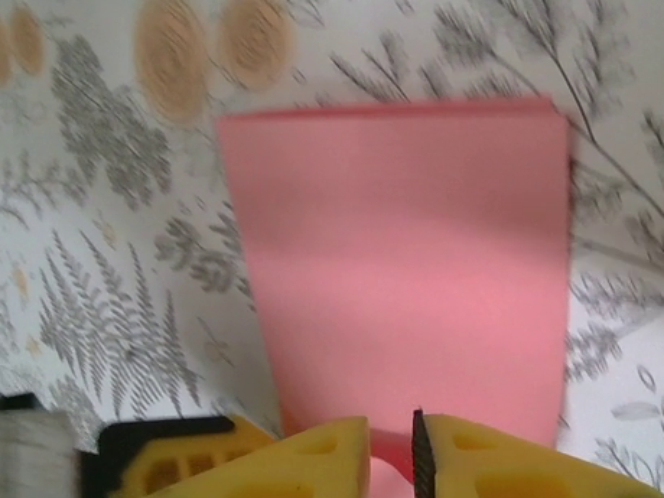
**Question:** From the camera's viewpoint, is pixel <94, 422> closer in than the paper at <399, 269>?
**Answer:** nope

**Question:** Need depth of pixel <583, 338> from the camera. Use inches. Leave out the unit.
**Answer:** 4.5

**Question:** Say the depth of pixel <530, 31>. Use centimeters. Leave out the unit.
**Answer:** 10.4

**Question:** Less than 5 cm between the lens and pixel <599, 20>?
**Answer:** nope

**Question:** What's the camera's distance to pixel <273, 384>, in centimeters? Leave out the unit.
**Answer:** 19.7

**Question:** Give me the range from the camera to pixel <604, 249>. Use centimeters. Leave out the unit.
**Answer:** 10.6

